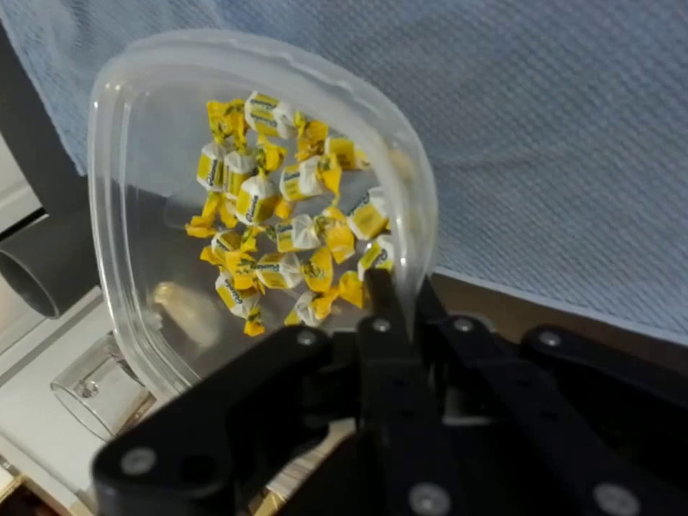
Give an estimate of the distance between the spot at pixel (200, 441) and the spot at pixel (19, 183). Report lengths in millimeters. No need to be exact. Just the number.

2021

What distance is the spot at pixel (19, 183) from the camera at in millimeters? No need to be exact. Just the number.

1753

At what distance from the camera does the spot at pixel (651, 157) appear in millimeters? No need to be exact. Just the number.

236

